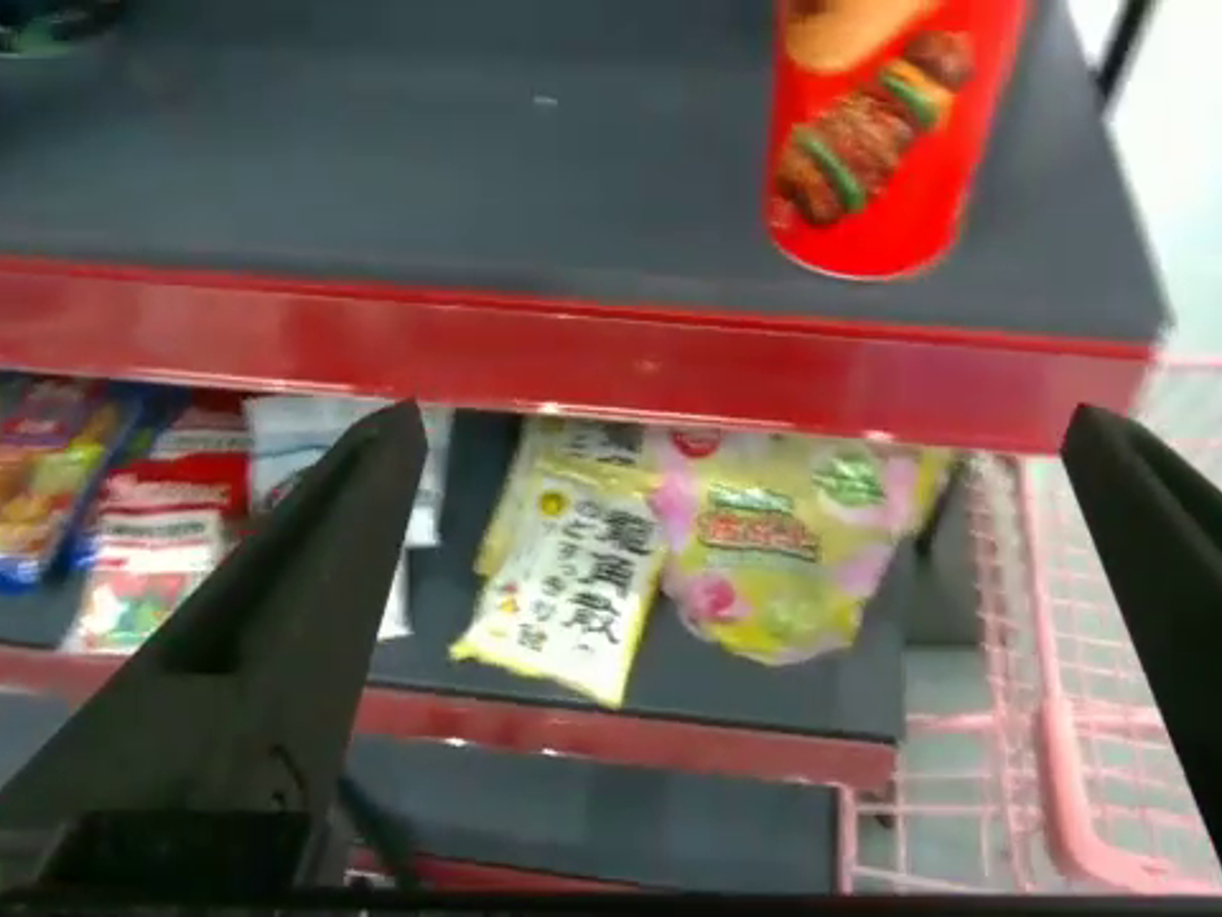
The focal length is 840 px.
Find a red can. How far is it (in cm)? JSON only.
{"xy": [892, 64], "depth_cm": 20.4}
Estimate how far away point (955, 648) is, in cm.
117.1
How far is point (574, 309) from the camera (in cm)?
26.1
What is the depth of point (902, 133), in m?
0.216
